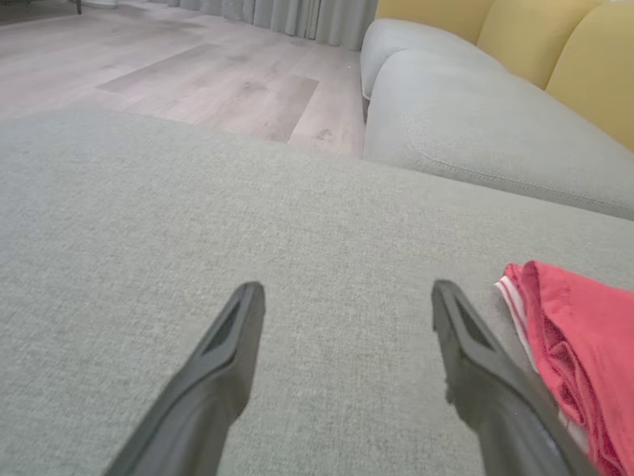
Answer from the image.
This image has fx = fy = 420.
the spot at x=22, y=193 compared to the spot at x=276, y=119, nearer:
the spot at x=22, y=193
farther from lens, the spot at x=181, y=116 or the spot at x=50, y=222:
the spot at x=181, y=116
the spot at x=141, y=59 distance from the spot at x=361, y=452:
87 in
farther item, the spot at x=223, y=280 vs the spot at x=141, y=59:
the spot at x=141, y=59
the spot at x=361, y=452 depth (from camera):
7 in
